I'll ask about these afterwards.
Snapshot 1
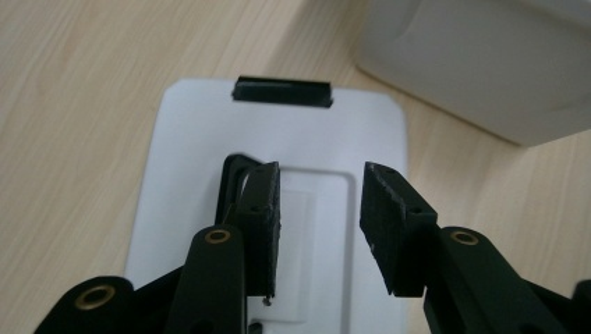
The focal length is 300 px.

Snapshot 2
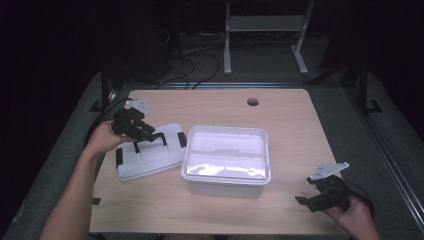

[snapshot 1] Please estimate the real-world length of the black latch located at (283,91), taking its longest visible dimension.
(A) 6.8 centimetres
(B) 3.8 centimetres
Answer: (A)
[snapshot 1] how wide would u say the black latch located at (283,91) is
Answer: 1.7 centimetres.
